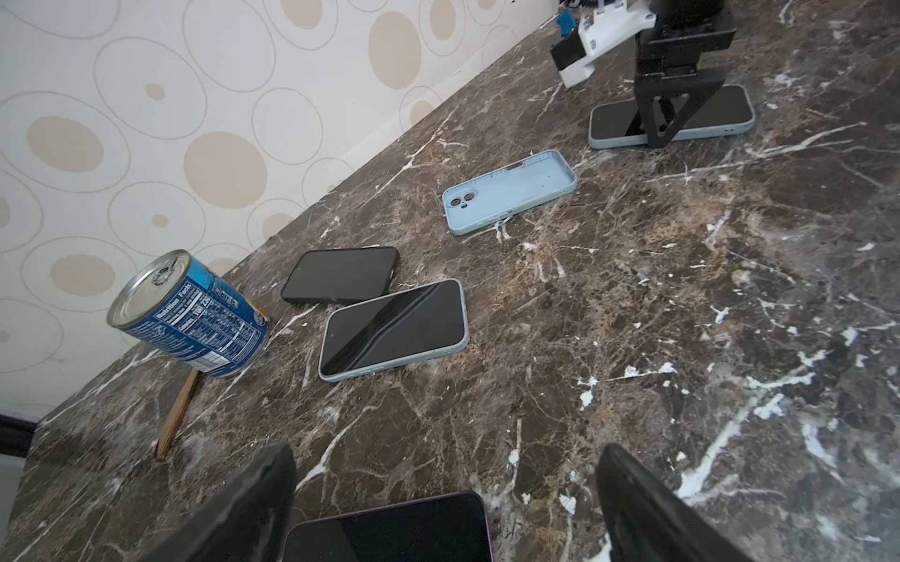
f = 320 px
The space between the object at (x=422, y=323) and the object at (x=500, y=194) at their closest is 7.0 cm.
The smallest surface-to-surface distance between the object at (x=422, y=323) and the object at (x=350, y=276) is 1.5 cm.
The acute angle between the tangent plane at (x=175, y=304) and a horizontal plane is 84 degrees.
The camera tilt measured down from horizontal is 47 degrees.
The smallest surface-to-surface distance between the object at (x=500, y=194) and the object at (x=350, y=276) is 6.6 cm.
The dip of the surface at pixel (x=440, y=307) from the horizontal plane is 3 degrees.
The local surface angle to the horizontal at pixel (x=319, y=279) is 1 degree.
